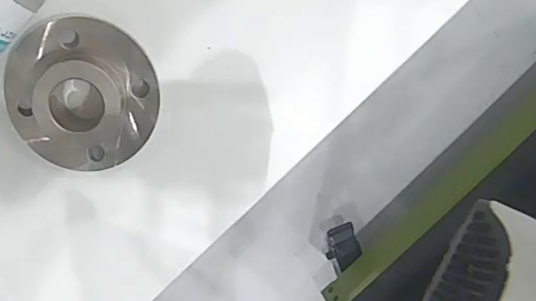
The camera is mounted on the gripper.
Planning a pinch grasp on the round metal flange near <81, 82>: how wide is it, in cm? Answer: 5.6 cm
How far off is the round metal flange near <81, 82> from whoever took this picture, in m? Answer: 0.173 m
